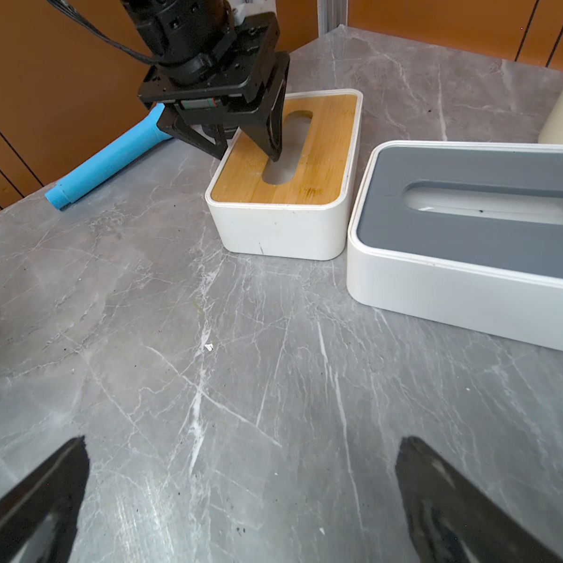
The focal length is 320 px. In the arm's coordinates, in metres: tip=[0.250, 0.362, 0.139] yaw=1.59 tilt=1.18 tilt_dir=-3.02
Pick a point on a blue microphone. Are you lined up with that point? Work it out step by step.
Blue microphone: at (104, 163)
Spot straight below the gripper: (290, 509)
Offset right in the picture ≈ -0.225 m
Offset up in the picture ≈ 0.371 m
Picture right, in the arm's axes = (cos(yaw), sin(yaw)) = (cos(1.59), sin(1.59)) = (-0.019, 1.000)
Picture up, in the arm's axes = (-sin(yaw), cos(yaw)) = (-1.000, -0.019)
Move = offset right × picture right + offset up × picture up = -0.225 × (-0.019, 1.000) + 0.371 × (-1.000, -0.019) = (-0.367, -0.232) m
Target = tip + move = (0.250, 0.362) + (-0.367, -0.232) = (-0.117, 0.130) m
Distance to move = √((-0.367)² + (-0.232)²) = 0.434 m
Lined up (within 0.02 m)? 0.434 ≥ 0.02, so no
